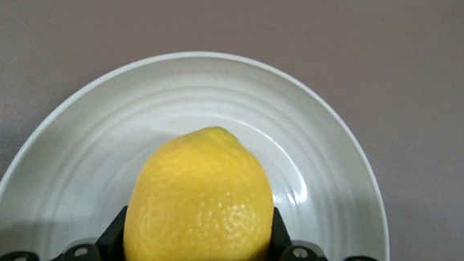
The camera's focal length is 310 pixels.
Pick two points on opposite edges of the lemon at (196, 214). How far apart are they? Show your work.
Real size: about 5.8 cm
Edge pixels: (126, 214), (272, 214)
Size in pixels = 272 - 126 = 146 px
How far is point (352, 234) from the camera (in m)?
0.180
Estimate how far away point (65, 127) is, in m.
0.147
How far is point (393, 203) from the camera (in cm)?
20.7
